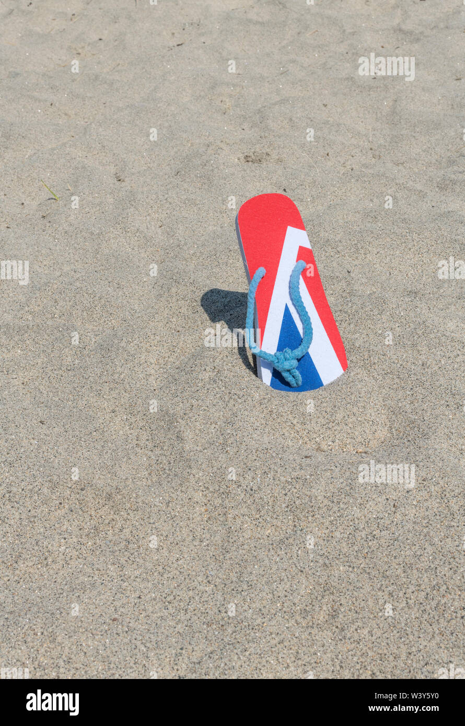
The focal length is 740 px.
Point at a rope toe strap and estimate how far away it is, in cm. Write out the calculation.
Location: (285, 355)
Endpoints: (263, 267), (290, 386)
Apparent span = sqrt((290 - 263)^2 + (386 - 267)^2) = 122 px
Real span ≈ 12.4 cm
Depth = focal length * real span / apparent span = 740 * 12.4 / 122 = 75.2 cm
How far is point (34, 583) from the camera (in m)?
0.66
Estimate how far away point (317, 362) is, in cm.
76.9
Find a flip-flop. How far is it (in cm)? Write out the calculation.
Location: (286, 298)
Endpoints: (262, 194), (309, 390)
Apparent span = sqrt((309 - 262)^2 + (390 - 194)^2) = 202 px
Real span ≈ 21.0 cm
Depth = focal length * real span / apparent span = 740 * 21.0 / 202 = 76.9 cm
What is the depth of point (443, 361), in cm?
78.8
